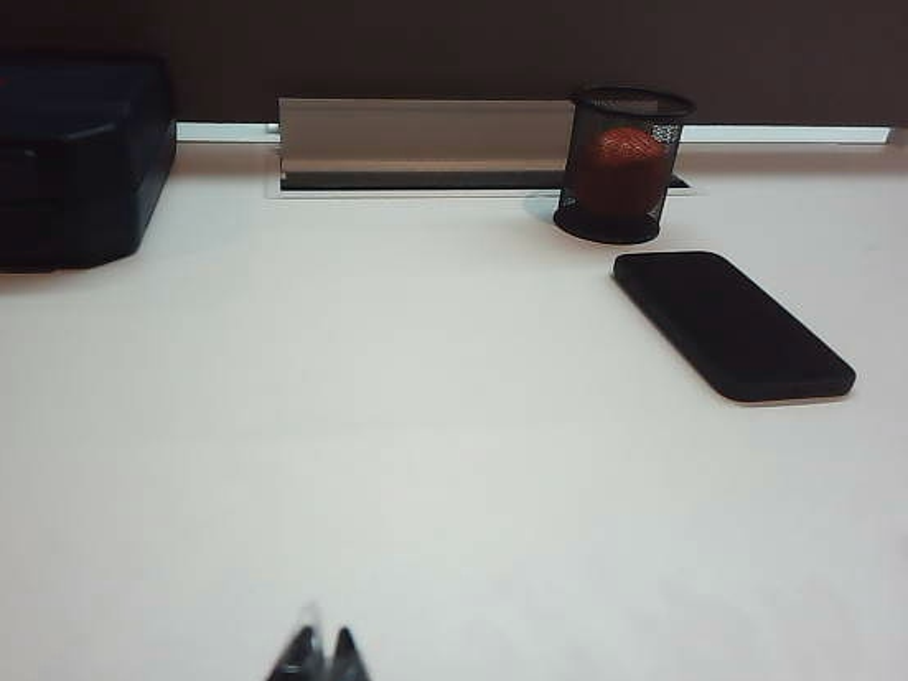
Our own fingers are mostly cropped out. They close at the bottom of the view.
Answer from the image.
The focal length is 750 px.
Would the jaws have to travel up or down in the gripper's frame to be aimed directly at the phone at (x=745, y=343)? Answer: Down
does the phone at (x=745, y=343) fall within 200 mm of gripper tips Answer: No
